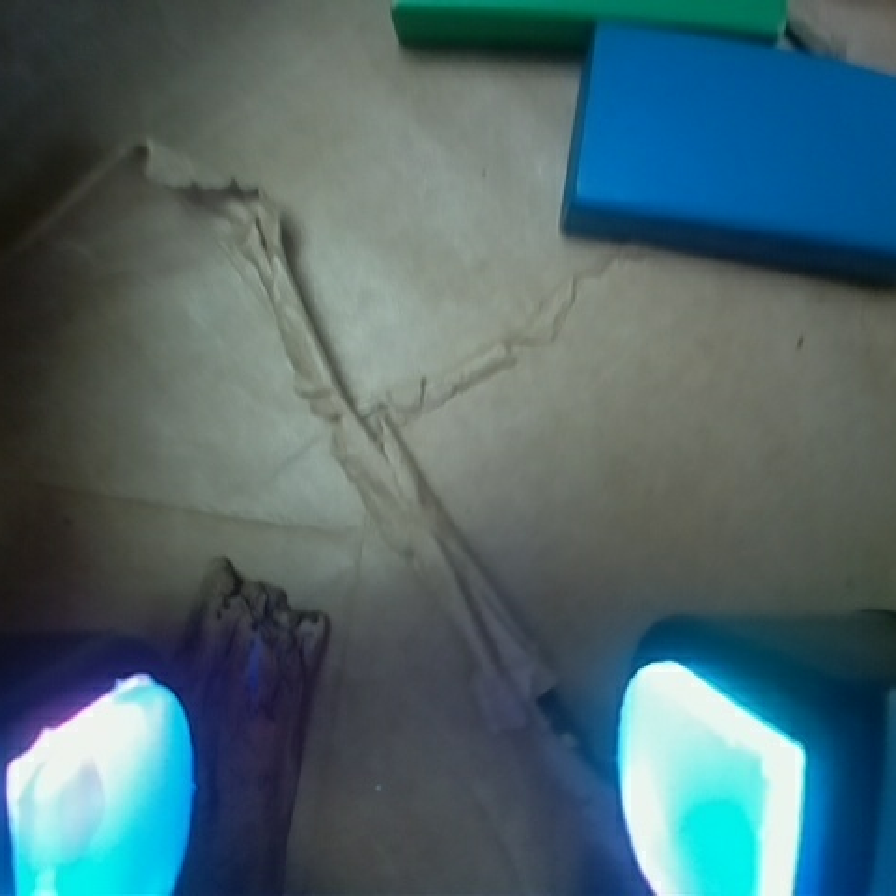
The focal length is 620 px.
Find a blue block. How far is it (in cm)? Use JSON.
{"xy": [768, 150], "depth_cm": 8.7}
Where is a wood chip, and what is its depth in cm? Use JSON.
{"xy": [252, 719], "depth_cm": 10.5}
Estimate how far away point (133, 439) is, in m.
0.107
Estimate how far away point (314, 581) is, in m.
0.106
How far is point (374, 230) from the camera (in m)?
0.105
